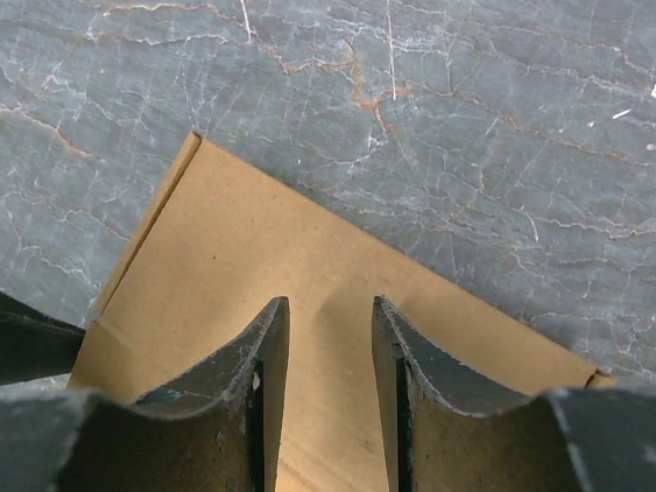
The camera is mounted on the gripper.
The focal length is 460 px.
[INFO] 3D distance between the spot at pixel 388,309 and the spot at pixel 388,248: 42 mm
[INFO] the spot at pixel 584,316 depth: 194 mm
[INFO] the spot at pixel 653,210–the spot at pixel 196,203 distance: 195 mm
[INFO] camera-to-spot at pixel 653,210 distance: 193 mm
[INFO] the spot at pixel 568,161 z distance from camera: 204 mm
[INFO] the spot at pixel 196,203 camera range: 189 mm
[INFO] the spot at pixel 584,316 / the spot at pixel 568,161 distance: 70 mm
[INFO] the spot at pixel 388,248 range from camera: 171 mm
